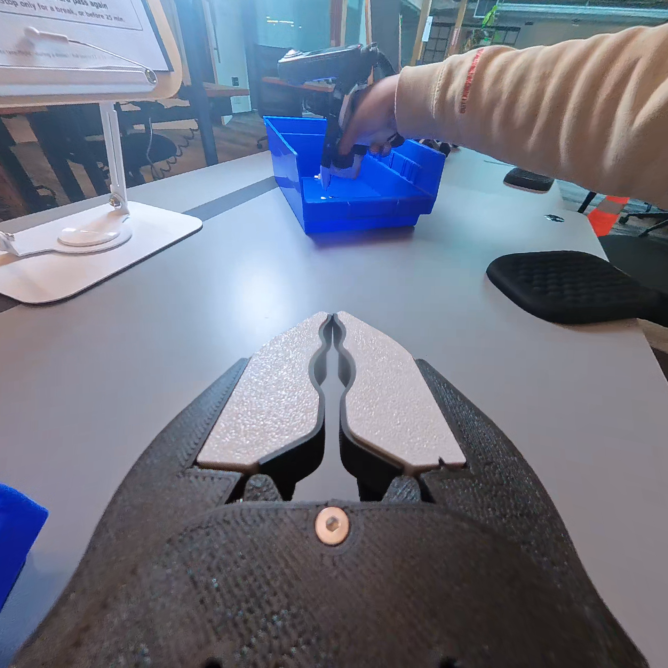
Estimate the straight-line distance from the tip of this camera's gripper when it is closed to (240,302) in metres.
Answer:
0.175

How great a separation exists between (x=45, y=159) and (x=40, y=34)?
2.663 metres

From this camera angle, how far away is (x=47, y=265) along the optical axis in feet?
0.987

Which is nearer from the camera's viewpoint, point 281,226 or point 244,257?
point 244,257

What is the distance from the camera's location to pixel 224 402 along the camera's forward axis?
79 mm

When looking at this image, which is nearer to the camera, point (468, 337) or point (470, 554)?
point (470, 554)

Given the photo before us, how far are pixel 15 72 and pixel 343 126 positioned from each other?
32.4 cm

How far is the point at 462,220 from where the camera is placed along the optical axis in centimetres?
50.2

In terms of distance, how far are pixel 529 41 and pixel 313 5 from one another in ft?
12.487

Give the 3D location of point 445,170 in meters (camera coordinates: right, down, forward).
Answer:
(0.351, -0.516, 0.884)

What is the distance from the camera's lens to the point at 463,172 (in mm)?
873

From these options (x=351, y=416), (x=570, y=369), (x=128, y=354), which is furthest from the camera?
(x=570, y=369)

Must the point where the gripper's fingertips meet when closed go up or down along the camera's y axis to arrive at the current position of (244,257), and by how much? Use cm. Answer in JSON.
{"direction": "up", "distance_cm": 8.8}

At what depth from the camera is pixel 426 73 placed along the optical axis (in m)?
0.324

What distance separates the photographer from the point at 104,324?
0.824 ft

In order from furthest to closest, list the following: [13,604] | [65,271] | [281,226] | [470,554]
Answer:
[281,226], [65,271], [13,604], [470,554]

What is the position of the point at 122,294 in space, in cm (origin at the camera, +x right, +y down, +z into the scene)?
(-21.4, -4.0, 28.4)

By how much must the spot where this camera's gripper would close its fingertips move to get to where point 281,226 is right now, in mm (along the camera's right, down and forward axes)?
(-78, -154, 280)

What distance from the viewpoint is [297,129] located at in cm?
54.8

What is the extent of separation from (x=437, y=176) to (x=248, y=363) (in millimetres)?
434

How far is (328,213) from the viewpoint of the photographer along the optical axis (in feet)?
1.271

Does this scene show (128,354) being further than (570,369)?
No

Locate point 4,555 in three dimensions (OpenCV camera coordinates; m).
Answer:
(-0.129, 0.086, 0.109)

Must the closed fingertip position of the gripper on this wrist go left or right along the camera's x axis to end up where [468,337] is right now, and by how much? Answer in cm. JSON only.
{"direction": "right", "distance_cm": 13.4}

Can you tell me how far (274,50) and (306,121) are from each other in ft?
12.201

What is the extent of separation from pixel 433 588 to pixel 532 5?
799.3 centimetres

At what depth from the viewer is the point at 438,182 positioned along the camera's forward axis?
1.345ft
